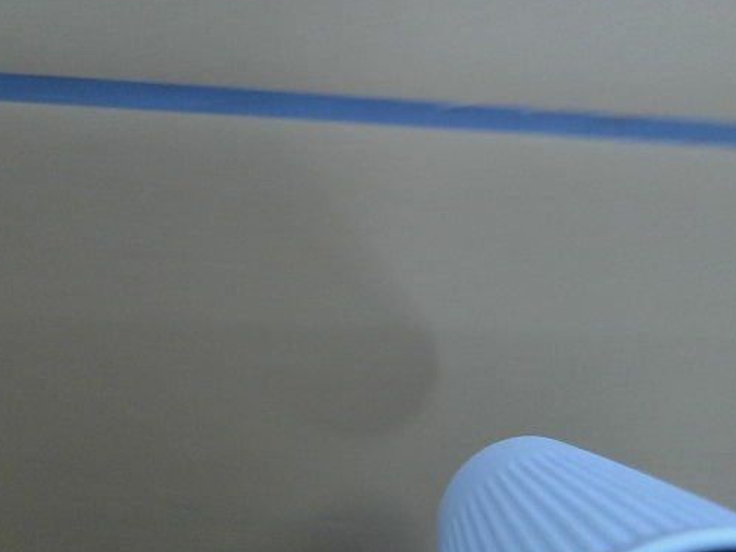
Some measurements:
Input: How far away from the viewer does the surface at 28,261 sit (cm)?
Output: 24.8 centimeters
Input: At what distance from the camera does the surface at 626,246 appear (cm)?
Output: 26.4 centimeters
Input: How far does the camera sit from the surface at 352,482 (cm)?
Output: 26.6 centimeters
